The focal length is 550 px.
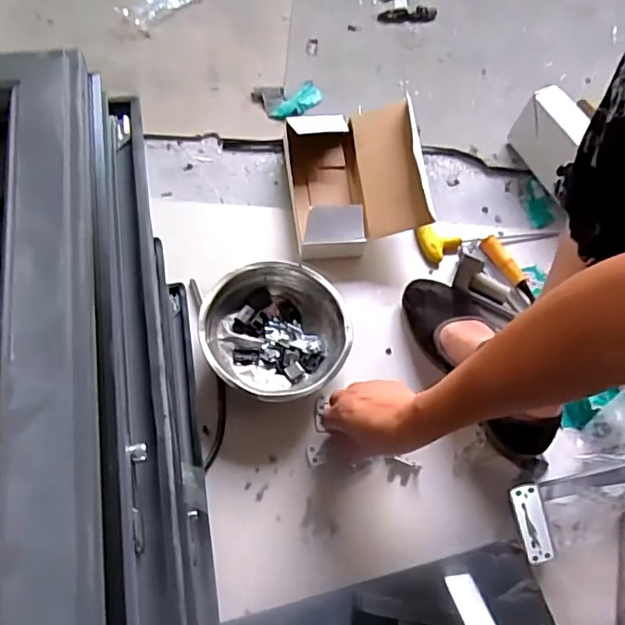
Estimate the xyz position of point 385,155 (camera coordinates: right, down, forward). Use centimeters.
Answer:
(10.3, -23.0, 82.3)

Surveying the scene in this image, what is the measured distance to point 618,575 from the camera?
61.5 centimetres

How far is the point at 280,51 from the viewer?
0.99 metres

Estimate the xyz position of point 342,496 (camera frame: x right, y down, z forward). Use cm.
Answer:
(3.2, 21.4, 63.4)

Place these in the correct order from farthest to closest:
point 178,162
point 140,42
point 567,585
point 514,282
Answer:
point 140,42 > point 178,162 > point 514,282 > point 567,585

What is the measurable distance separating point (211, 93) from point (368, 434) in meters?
0.66

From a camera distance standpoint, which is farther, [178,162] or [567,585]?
[178,162]

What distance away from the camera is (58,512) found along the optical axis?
0.20 m

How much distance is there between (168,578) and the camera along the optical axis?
0.25 meters

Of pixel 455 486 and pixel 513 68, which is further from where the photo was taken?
pixel 513 68

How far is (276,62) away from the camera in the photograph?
38.11 inches

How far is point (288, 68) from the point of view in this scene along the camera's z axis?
37.78 inches

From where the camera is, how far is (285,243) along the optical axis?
2.865ft

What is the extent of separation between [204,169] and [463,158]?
412mm

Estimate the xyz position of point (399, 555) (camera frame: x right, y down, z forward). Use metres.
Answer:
(0.096, 0.273, 0.618)

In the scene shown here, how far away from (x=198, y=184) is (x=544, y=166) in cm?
55.6

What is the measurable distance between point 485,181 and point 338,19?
1.411ft

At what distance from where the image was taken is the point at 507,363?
404 mm

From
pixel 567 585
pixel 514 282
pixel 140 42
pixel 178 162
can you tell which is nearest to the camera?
pixel 567 585

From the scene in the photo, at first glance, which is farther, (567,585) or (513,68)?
(513,68)

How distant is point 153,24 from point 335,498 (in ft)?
2.85

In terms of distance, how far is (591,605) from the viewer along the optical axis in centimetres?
61.2

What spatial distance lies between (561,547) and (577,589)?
4.4 centimetres
